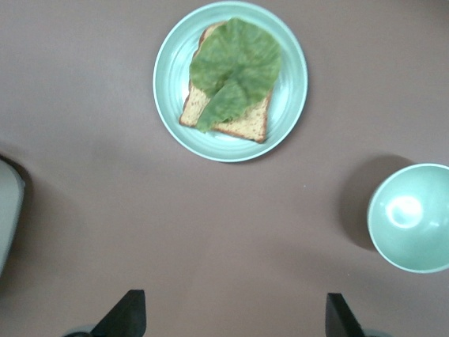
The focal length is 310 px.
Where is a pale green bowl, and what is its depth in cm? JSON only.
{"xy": [425, 211], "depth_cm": 40.7}
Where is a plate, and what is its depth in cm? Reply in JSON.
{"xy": [171, 77], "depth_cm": 40.3}
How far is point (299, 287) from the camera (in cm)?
44.5
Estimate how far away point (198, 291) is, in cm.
45.5
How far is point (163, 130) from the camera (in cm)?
42.8
